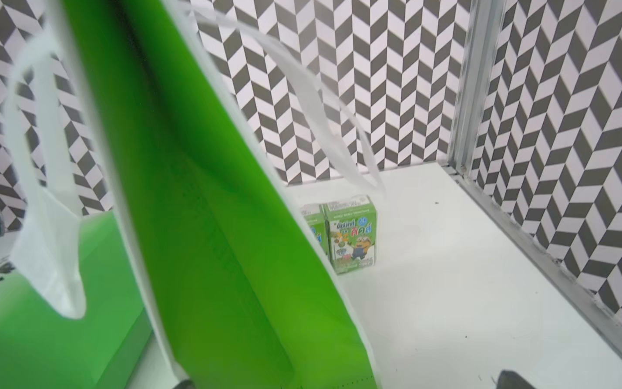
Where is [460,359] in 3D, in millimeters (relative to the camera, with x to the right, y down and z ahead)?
(121, 124, 219)

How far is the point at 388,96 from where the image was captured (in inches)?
17.64

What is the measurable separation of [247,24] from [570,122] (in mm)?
387

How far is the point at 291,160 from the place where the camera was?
1.590ft

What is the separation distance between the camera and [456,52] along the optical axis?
435mm

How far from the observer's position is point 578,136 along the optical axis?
0.977 feet

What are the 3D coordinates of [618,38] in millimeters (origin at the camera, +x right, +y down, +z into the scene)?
(263, -124, 251)

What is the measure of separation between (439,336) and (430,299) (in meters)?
0.041

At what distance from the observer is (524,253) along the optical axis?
13.05 inches

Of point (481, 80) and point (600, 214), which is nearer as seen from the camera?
point (600, 214)

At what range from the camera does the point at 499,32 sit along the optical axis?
40.8 cm

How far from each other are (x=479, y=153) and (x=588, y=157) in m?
0.187

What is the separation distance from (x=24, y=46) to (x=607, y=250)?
691 mm

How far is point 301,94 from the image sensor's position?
439mm

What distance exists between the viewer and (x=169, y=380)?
230 mm

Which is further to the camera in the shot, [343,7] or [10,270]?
[343,7]

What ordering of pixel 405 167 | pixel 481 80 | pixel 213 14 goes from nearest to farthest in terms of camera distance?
pixel 213 14
pixel 481 80
pixel 405 167

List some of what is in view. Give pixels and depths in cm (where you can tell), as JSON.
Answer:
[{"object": "small green juice box", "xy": [352, 233], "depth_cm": 29.8}, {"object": "upright green bag", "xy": [206, 224]}]
